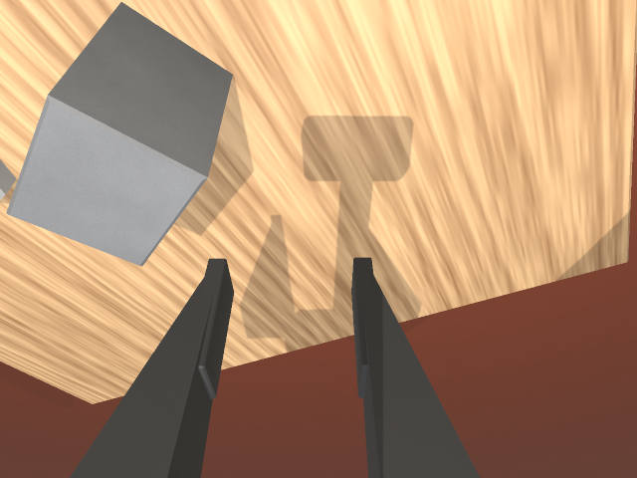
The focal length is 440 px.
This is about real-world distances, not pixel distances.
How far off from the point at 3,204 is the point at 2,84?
85mm

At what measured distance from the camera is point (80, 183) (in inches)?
6.04

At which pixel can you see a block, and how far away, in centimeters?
(123, 139), 14.1 centimeters

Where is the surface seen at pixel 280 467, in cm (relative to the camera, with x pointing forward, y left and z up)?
(259.8, 22.5, -134.1)

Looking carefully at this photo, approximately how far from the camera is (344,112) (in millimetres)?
223

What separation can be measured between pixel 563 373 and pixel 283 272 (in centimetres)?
185.2

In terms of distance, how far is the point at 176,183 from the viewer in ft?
0.506

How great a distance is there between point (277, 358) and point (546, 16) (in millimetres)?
1574

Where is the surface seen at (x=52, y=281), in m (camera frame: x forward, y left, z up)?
(0.318, 0.191, -0.030)

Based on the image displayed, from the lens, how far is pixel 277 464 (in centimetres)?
255.7

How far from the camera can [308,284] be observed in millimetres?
326

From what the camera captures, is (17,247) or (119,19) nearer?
(119,19)

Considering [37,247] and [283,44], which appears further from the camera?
[37,247]

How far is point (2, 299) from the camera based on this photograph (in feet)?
1.091

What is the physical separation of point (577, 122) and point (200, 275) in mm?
251

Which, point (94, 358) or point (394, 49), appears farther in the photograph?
point (94, 358)

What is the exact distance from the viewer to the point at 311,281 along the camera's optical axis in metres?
0.323

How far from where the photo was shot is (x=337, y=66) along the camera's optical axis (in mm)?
205
